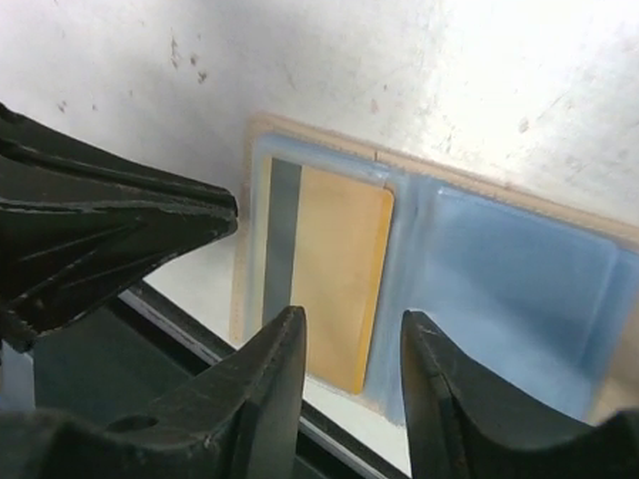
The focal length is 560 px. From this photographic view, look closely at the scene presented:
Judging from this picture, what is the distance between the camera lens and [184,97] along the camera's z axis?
0.775ft

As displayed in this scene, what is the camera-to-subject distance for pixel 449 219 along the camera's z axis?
0.18m

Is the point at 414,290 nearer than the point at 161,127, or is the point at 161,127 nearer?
the point at 414,290

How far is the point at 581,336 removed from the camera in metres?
0.17

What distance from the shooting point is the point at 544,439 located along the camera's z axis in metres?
0.06

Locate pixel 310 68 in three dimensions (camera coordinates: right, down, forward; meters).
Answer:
(-0.003, -0.059, 0.196)

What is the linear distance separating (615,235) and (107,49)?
22.1 centimetres

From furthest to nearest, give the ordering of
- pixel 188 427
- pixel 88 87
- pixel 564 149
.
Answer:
pixel 88 87 → pixel 564 149 → pixel 188 427

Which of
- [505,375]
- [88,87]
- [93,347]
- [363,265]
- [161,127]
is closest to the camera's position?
[505,375]

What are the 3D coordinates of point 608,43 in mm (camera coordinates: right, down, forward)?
(75, -51, 140)

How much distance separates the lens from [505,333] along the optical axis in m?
0.18

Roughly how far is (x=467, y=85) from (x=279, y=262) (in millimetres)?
105

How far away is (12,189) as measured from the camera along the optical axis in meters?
0.16

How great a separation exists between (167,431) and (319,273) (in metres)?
0.15

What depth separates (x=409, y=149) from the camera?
183mm

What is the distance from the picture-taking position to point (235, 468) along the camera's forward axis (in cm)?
7.4

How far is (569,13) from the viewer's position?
0.14 meters

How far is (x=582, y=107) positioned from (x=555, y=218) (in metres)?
0.03

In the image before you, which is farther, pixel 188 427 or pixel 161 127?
pixel 161 127

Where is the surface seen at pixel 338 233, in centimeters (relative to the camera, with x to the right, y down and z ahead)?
(0.7, -0.2, 20.9)

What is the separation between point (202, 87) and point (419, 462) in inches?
6.68

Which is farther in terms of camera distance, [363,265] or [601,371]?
[363,265]

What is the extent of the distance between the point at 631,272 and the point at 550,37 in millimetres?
69
